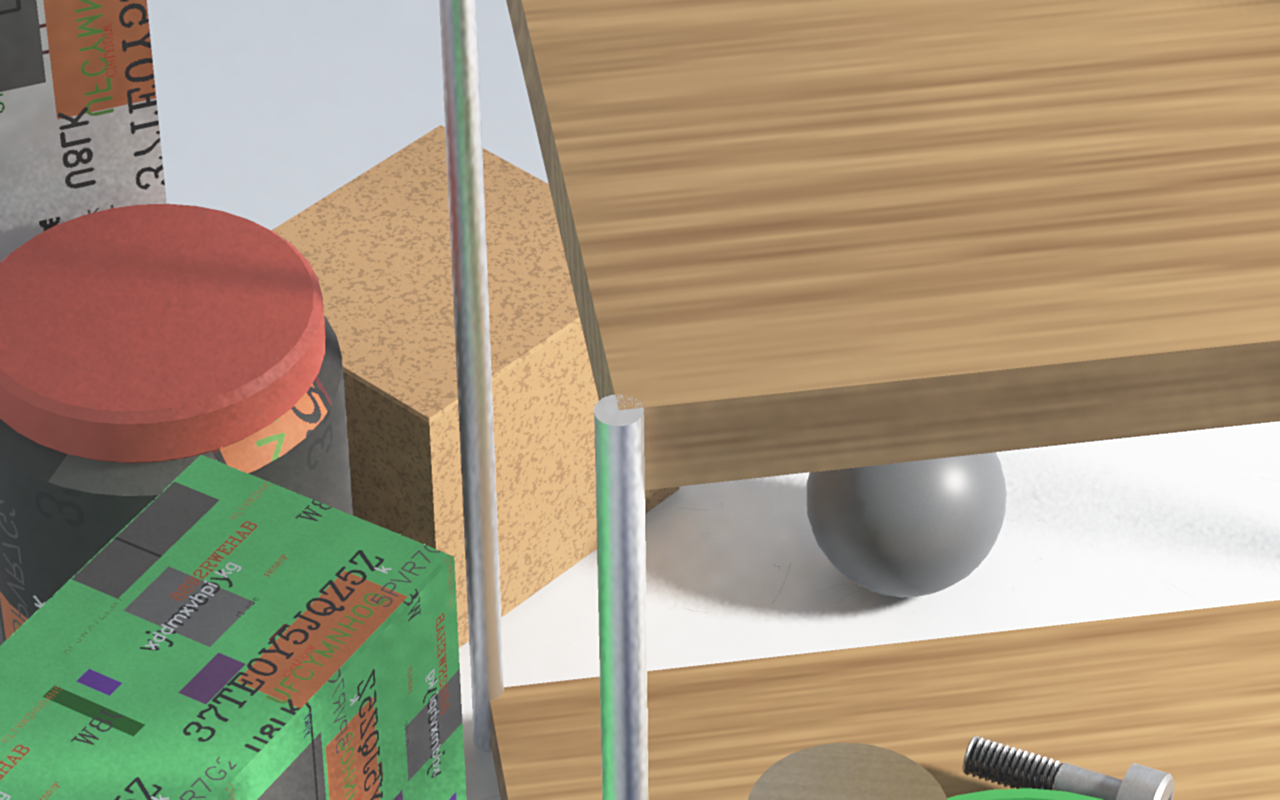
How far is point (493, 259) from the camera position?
111.0 centimetres

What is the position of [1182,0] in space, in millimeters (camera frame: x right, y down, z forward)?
(99, -73, 802)

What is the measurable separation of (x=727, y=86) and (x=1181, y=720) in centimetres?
33.6

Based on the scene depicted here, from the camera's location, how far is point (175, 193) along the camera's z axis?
247.6 cm

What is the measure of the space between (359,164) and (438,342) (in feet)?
4.660

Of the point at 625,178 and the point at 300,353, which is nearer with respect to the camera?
the point at 625,178

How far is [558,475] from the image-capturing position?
1.115 meters

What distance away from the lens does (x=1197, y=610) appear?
43.23 inches

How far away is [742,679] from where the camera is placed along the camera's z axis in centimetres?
108.0

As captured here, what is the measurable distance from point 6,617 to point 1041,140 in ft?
1.164

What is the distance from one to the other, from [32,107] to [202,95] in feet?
5.054

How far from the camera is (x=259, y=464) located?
3.237 feet

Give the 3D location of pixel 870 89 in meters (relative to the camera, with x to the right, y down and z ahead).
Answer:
(0.041, -0.055, 0.781)

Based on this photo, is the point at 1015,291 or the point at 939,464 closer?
the point at 1015,291

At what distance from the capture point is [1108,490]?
3.809ft

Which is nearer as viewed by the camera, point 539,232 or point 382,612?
point 382,612

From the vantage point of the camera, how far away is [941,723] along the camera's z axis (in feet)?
3.502
